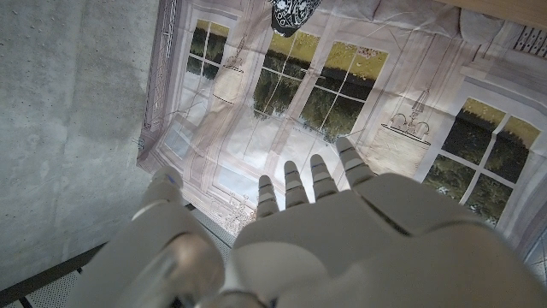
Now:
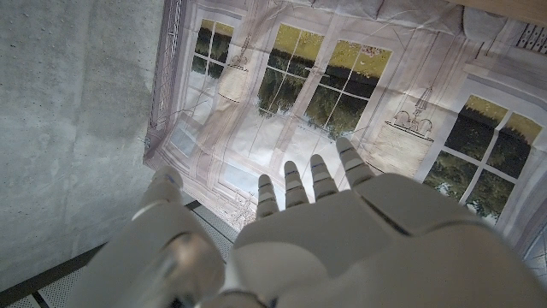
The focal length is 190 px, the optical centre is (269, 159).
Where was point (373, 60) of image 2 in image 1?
[369, 61]
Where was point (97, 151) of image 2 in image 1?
[89, 153]
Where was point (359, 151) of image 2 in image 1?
[358, 152]
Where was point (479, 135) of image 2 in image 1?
[477, 139]
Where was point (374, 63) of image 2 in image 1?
[370, 65]
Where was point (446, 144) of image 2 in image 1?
[443, 147]
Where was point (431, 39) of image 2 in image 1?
[427, 41]
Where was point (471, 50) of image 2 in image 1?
[468, 53]
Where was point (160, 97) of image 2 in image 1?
[154, 97]
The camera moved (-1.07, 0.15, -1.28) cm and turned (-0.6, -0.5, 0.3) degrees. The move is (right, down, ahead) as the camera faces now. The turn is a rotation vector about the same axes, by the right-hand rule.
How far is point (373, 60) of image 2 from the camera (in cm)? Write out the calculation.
Match in image 1: (369, 61)
Lens distortion: small, but non-square pixels can throw off triangulation
Depth ≈ 51.0 cm
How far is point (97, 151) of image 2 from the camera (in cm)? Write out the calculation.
Match in image 1: (89, 153)
Lens distortion: small
With the camera's turn undone = (89, 153) rotated by (0.6, 0.5, -0.3) degrees = (92, 152)
Parallax in x = 92 - 97 = -5 px, too small to triangulate
Depth ≈ 92.8 cm
